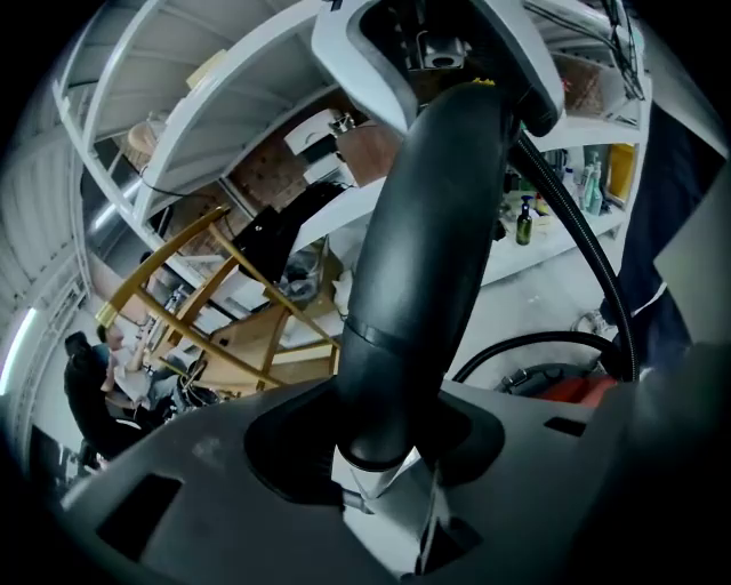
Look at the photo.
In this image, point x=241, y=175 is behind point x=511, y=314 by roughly 15.8 centimetres.
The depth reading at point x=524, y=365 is 44.8 centimetres.
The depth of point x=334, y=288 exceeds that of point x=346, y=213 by 38.5 centimetres.
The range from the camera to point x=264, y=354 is 40.0 centimetres.
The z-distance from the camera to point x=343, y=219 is 38.6 centimetres.
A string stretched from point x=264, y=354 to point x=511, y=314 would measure 86.6 centimetres.
